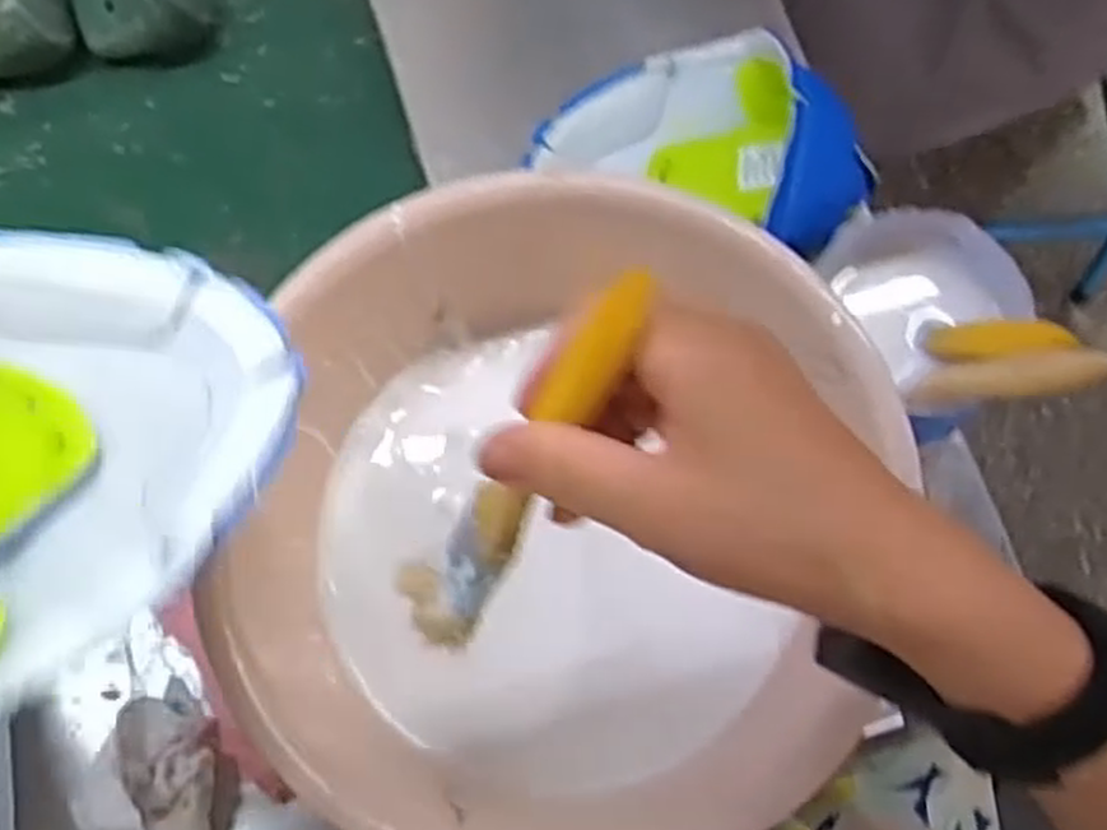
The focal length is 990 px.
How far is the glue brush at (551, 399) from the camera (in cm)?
31.3
